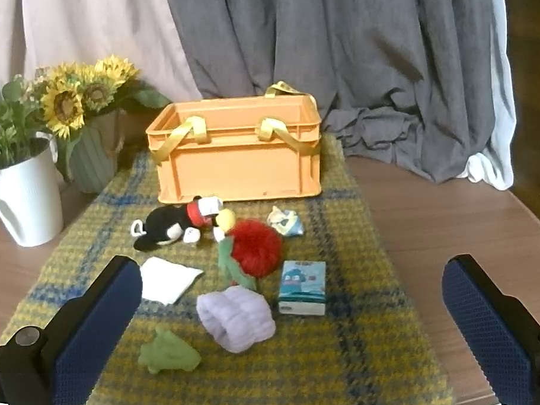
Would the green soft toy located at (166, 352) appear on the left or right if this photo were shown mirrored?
Right.
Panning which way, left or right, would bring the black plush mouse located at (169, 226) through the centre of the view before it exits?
Left.
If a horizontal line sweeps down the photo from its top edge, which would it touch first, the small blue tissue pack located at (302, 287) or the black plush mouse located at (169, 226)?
The black plush mouse.
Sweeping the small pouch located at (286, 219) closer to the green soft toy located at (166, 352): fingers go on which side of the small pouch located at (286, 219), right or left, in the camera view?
Right.
